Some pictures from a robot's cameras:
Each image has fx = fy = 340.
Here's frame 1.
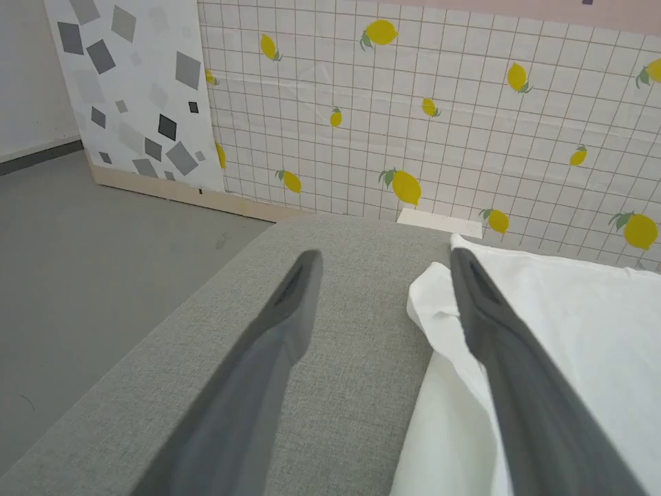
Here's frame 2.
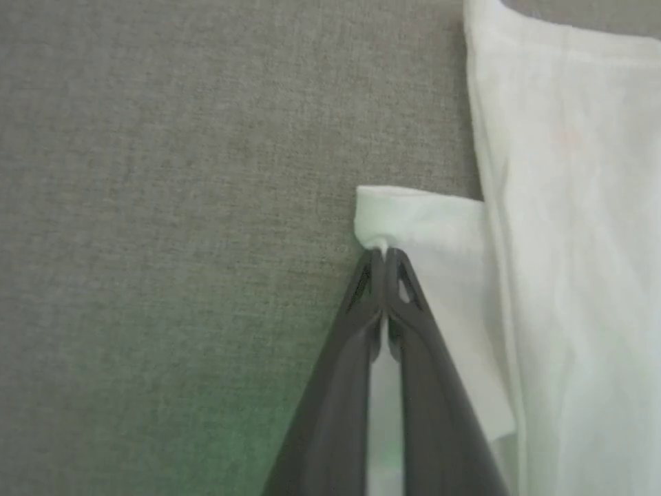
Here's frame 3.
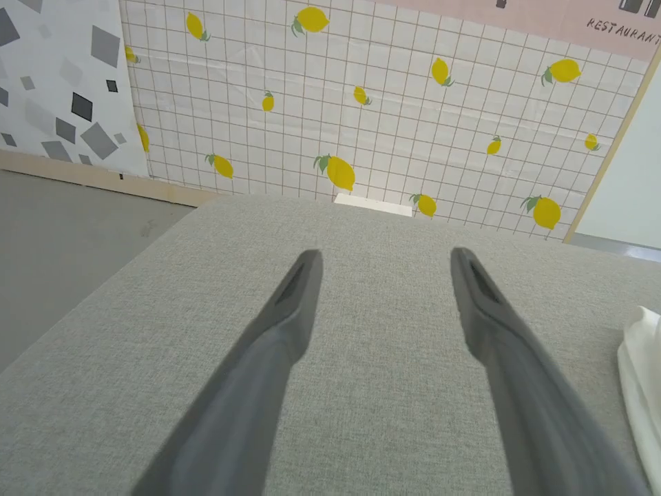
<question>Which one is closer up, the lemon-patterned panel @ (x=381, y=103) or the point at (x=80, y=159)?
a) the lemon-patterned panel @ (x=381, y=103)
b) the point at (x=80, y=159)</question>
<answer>a)</answer>
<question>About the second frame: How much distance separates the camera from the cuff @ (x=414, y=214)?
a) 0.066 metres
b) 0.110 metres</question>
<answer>b)</answer>
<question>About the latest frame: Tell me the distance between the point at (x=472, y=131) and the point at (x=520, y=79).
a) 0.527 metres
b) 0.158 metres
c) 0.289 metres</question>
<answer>b)</answer>
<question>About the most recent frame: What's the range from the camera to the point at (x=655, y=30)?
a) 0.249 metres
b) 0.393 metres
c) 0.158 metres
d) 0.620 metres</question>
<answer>d)</answer>
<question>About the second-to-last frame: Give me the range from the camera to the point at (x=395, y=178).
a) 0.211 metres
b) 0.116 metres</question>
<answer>b)</answer>
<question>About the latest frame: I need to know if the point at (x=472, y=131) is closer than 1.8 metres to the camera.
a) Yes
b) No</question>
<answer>a)</answer>
